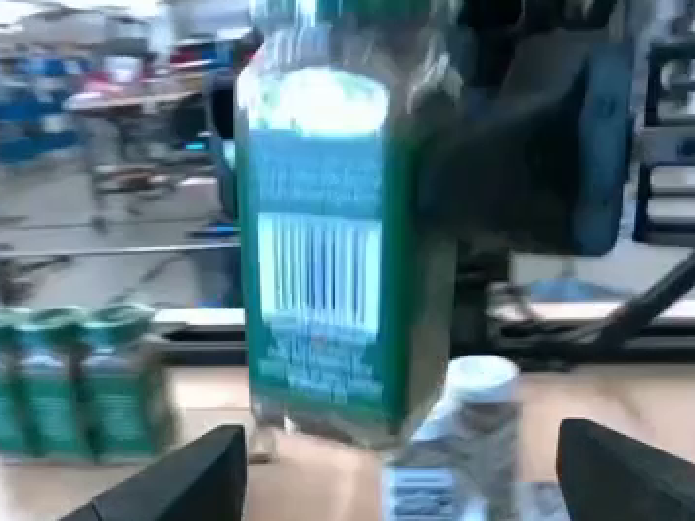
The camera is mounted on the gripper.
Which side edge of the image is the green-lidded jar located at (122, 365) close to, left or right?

left

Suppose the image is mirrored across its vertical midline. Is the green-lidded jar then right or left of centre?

right

